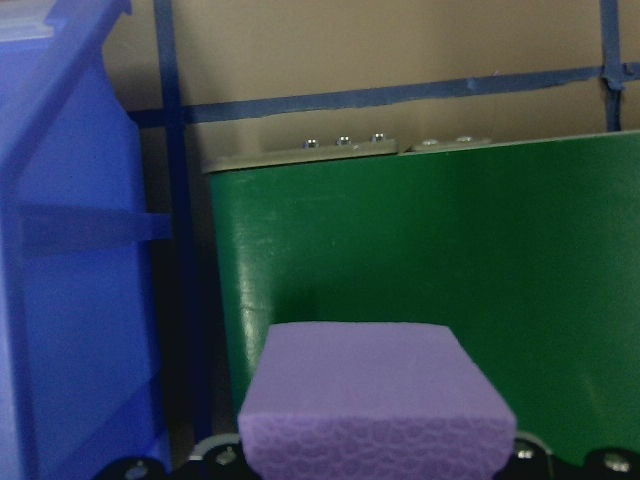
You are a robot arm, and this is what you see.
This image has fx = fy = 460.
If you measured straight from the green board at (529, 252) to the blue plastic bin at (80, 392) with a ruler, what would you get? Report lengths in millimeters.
approximately 179 millimeters
